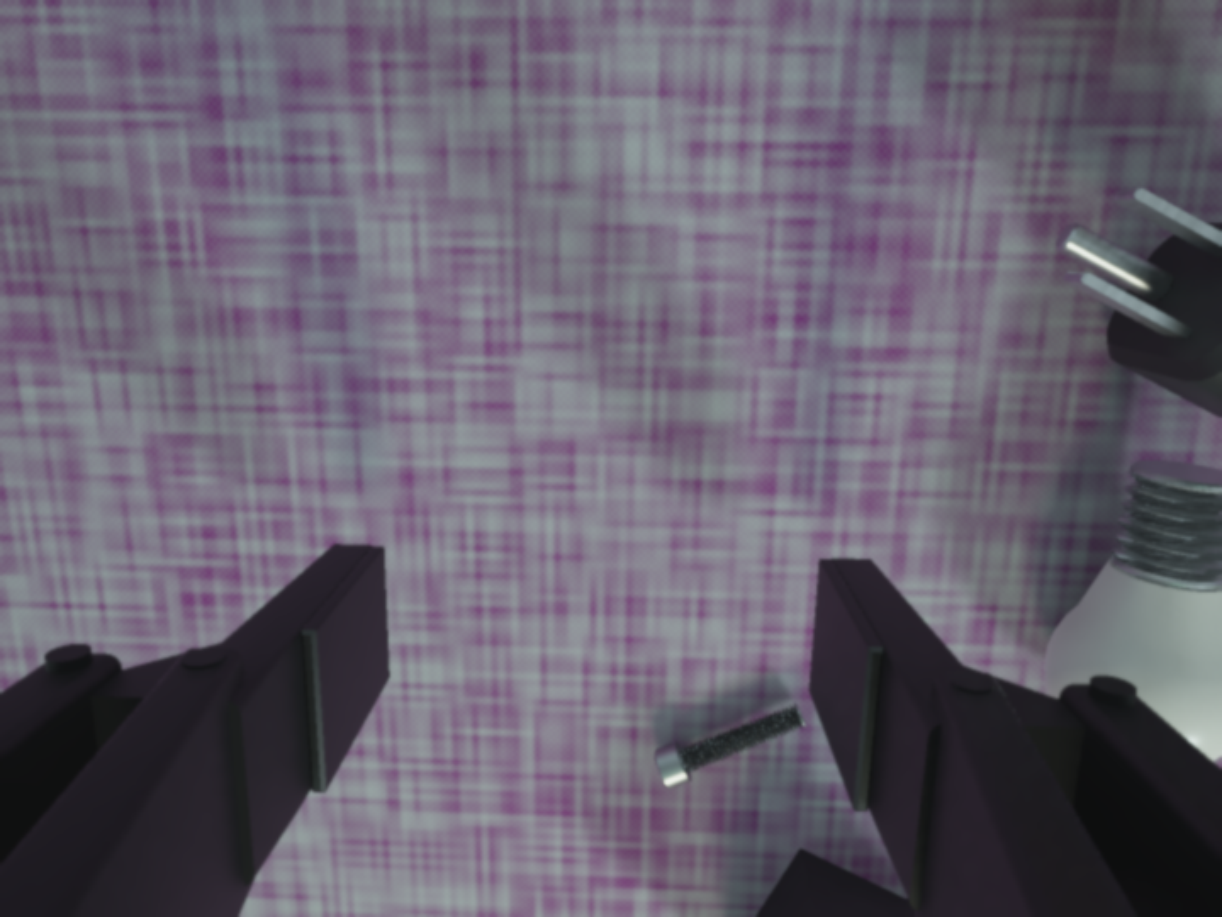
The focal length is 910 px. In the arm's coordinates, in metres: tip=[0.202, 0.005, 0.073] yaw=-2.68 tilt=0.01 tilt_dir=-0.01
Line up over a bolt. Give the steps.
Bolt: at (723, 746)
Spot straight below the gripper: (604, 573)
Error right in the picture ≈ 0.022 m
Error up in the picture ≈ -0.031 m
Picture right, in the arm's axes = (cos(yaw), sin(yaw)) = (cos(-2.68), sin(-2.68)) = (-0.895, -0.445)
Picture up, in the arm's axes = (-sin(yaw), cos(yaw)) = (0.445, -0.895)
Move = error right · picture right + error up · picture up = 0.022 · (-0.895, -0.445) + (-0.031) · (0.445, -0.895) = (-0.033, 0.018) m
New position = tip + move = (0.202, 0.005) + (-0.033, 0.018) = (0.169, 0.023) m
Length of the move = √((-0.033)² + 0.018²) = 0.038 m
Already lined up (within 0.02 m)? 0.038 ≥ 0.02, so no
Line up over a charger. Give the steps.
Charger: at (1166, 287)
Spot straight below the gripper: (604, 573)
Error right in the picture ≈ 0.085 m
Error up in the picture ≈ 0.054 m
Picture right, in the arm's axes = (cos(yaw), sin(yaw)) = (cos(-2.68), sin(-2.68)) = (-0.895, -0.445)
Picture up, in the arm's axes = (-sin(yaw), cos(yaw)) = (0.445, -0.895)
Move = error right · picture right + error up · picture up = 0.085 · (-0.895, -0.445) + 0.054 · (0.445, -0.895) = (-0.052, -0.086) m
New position = tip + move = (0.202, 0.005) + (-0.052, -0.086) = (0.150, -0.081) m
Length of the move = √((-0.052)² + (-0.086)²) = 0.100 m
Already lined up (within 0.02 m)? 0.100 ≥ 0.02, so no
